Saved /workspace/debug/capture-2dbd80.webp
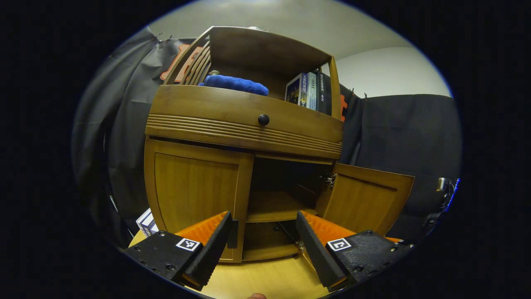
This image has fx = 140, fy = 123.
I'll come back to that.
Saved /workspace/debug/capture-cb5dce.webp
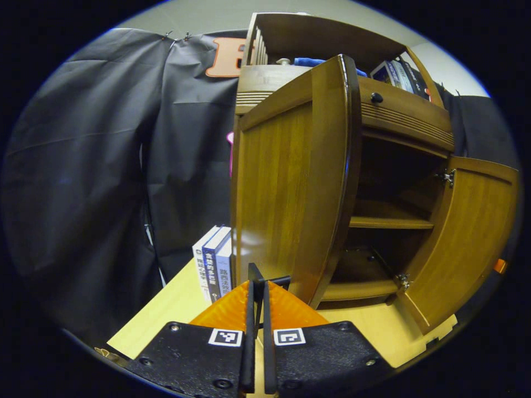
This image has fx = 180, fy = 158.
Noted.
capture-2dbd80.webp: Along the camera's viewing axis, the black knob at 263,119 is 10.8 in out.
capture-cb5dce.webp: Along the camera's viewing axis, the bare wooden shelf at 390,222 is 13.3 in out.
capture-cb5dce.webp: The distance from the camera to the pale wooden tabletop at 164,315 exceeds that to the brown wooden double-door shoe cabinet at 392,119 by 4.0 in.
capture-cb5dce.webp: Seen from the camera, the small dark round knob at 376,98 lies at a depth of 9.2 in.
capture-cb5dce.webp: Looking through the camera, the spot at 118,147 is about 15.0 in away.
